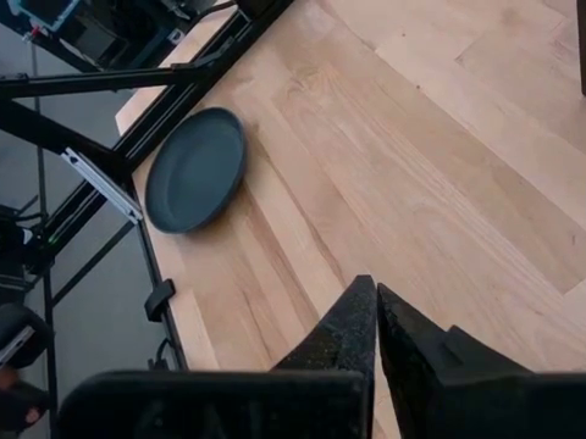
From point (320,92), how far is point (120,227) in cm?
The Euclidean distance from point (320,92) to point (120,227) measures 206.8 cm.
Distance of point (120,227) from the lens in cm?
Point (120,227) lies at roughly 231.3 cm from the camera.
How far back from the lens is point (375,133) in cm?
The depth of point (375,133) is 43.9 cm.
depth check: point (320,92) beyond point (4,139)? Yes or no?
no
